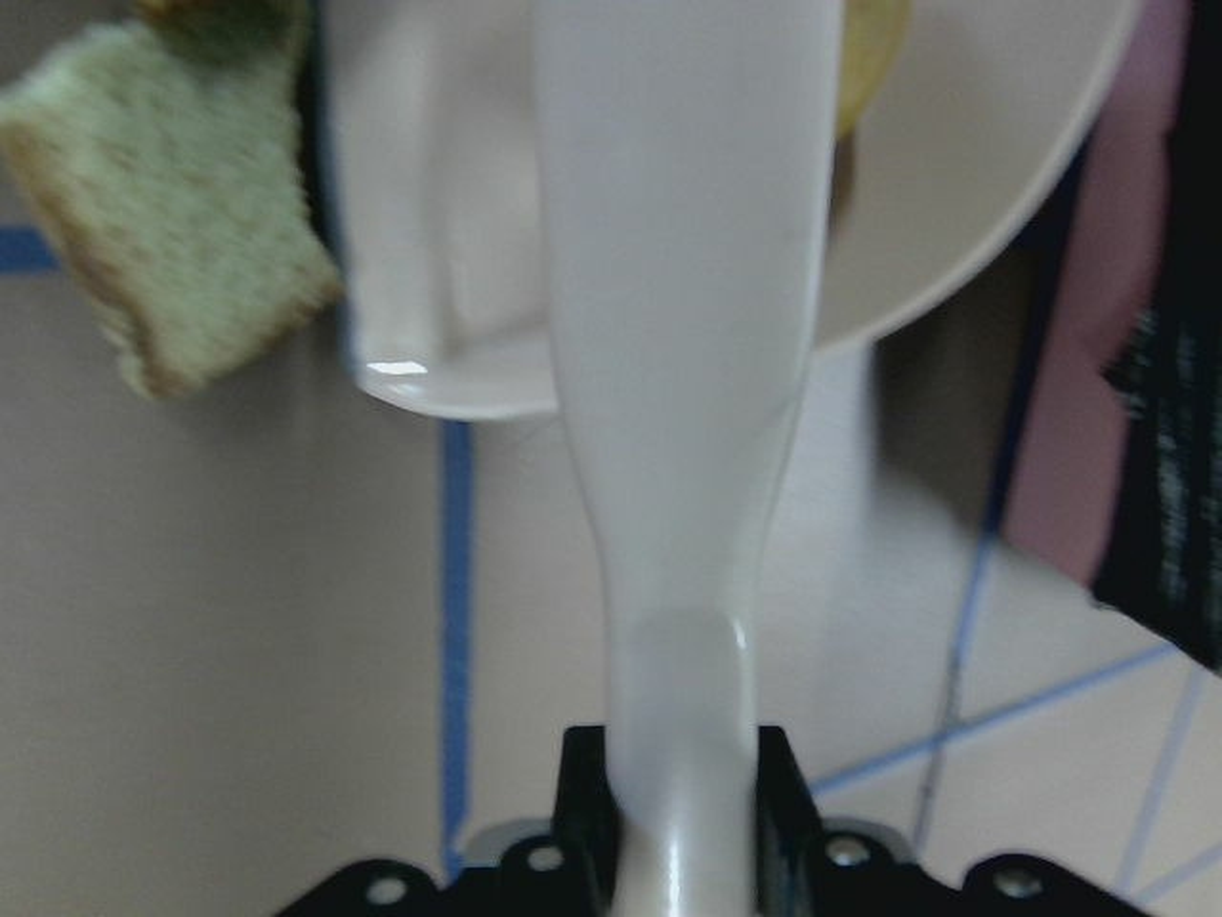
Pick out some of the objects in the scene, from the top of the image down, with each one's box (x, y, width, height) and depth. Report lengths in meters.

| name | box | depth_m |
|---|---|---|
| white plate | [323, 0, 815, 420] | 0.217 |
| bread slice | [0, 0, 340, 397] | 0.185 |

